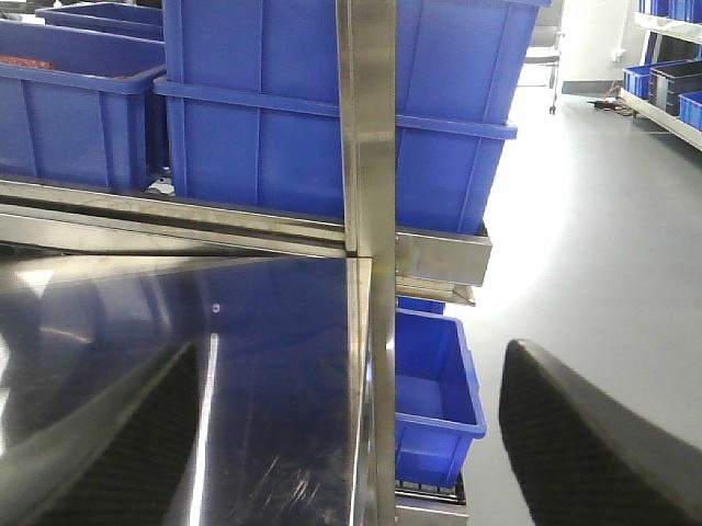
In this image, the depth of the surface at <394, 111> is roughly 61.9 cm.
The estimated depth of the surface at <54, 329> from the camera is 58.3 cm.
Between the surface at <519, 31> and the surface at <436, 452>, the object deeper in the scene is the surface at <436, 452>.
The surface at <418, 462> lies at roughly 108.6 cm from the camera.
